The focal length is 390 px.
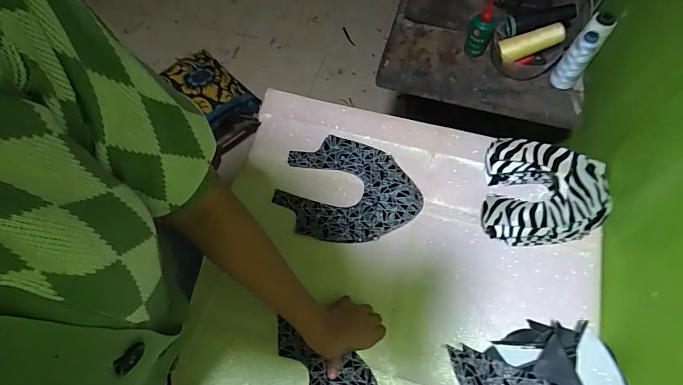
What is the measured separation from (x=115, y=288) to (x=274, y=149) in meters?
0.498

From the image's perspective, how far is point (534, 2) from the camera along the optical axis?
2.661 ft

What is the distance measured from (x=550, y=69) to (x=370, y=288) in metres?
0.563

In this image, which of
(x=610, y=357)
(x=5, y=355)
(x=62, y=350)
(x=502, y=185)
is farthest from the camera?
(x=502, y=185)

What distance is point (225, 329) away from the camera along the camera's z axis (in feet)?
1.903

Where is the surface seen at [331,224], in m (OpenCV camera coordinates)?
(-0.016, 0.053, 0.643)

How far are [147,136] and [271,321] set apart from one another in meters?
0.392

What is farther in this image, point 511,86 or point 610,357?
point 511,86

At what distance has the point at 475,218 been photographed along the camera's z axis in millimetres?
647

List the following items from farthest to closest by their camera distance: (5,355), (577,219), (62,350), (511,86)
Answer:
(511,86) > (577,219) > (62,350) > (5,355)

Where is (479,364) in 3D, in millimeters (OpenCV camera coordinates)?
(191, 238, 542)

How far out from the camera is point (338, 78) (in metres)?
1.813

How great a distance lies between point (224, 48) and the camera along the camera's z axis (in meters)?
1.880

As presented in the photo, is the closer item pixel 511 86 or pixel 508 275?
pixel 508 275

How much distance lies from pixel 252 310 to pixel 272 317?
32 millimetres

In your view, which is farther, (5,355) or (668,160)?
(668,160)

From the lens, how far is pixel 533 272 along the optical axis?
60.7 cm

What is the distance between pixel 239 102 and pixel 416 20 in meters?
0.717

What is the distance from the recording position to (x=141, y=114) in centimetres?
25.6

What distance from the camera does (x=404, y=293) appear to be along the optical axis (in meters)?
0.597

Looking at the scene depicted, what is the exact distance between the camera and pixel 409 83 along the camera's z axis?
2.618 ft

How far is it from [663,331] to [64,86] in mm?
609

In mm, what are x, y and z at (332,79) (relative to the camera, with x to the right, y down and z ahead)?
(-40, -513, 1780)
